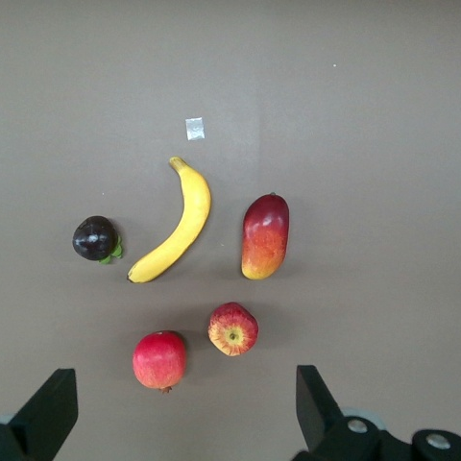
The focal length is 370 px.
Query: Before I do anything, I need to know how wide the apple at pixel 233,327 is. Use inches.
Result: It's about 2.7 in across.
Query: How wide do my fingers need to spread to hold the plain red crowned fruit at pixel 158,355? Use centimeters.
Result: Around 7.4 cm, I'd say.
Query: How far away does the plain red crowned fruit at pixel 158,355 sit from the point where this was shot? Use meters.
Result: It's about 0.514 m away.
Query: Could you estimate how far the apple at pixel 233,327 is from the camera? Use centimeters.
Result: Its depth is about 50.9 cm.
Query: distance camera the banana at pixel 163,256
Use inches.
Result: It's 20.5 in away.
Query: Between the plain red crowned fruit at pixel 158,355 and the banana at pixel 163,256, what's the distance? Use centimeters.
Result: approx 13.7 cm
